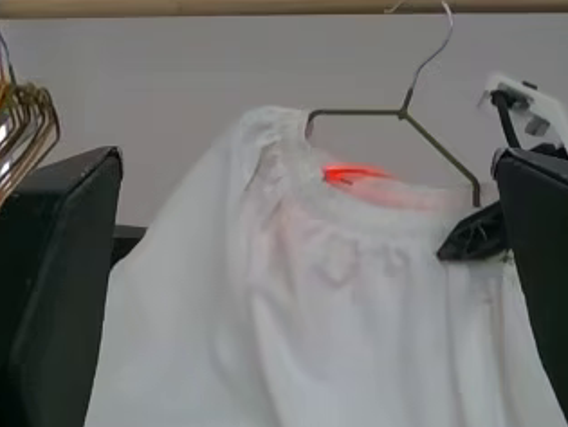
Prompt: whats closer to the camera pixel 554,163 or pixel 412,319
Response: pixel 554,163

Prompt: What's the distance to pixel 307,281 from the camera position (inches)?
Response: roughly 21 inches

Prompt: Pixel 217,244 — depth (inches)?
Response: roughly 21 inches

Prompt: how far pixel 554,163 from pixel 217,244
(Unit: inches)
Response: roughly 17 inches

